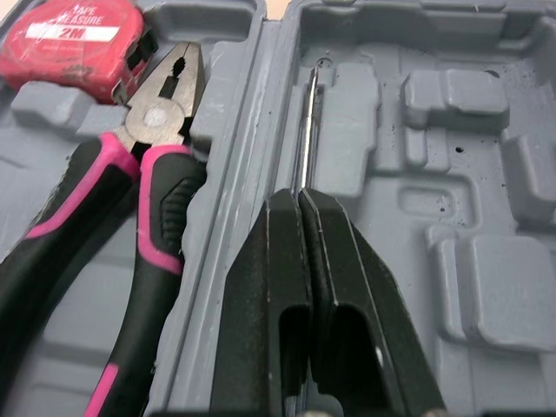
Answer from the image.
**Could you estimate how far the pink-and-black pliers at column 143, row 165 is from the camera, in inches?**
4 in

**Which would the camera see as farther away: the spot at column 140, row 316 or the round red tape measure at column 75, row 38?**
The round red tape measure at column 75, row 38

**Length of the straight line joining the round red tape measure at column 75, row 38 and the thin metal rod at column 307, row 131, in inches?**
4 in

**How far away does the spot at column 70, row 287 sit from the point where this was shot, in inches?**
4 in

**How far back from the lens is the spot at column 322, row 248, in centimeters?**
7 cm

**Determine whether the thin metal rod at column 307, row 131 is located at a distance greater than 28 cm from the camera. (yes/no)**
No

